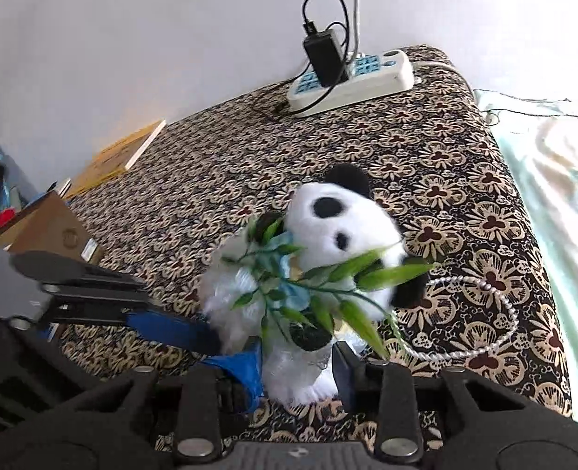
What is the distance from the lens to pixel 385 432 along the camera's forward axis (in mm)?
57

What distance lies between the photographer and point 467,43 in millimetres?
482

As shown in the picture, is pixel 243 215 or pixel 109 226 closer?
pixel 243 215

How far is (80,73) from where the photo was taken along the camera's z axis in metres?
0.676

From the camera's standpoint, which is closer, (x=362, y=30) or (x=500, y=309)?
(x=500, y=309)

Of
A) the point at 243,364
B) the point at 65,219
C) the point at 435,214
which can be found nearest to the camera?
the point at 243,364

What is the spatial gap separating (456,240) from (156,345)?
0.786 ft

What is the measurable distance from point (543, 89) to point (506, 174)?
1.481 feet

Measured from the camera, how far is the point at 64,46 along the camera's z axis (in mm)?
621

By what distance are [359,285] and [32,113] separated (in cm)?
109.5

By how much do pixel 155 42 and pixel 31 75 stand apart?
44.2cm

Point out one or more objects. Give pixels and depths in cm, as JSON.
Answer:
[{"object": "pale blue bow", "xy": [299, 298], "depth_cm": 13.6}, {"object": "yellow book", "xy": [124, 157], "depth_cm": 68.6}, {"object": "floral-patterned bedspread", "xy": [454, 210], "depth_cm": 23.4}]

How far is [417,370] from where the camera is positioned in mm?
165

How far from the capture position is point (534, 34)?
420mm

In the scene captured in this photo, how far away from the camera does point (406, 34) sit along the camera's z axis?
50.8cm

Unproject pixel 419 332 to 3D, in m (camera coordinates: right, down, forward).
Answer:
(0.073, 0.054, 0.180)

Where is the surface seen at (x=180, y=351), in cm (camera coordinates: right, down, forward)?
(-8.2, 8.6, 24.2)

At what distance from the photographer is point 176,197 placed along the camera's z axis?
43.6cm
